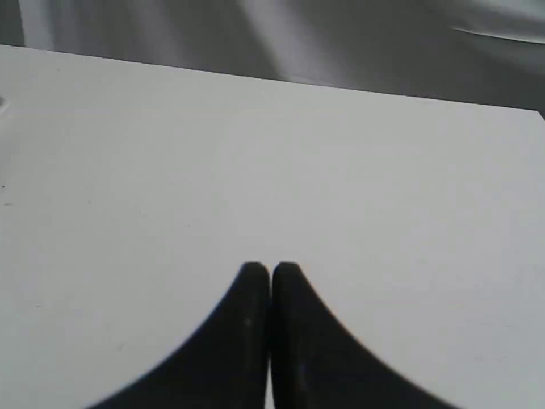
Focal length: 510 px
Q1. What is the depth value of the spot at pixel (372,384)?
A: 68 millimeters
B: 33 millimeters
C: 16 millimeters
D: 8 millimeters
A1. A

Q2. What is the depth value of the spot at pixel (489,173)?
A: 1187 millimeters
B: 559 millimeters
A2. B

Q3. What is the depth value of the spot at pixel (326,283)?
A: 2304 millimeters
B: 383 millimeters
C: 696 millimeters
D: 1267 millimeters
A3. B

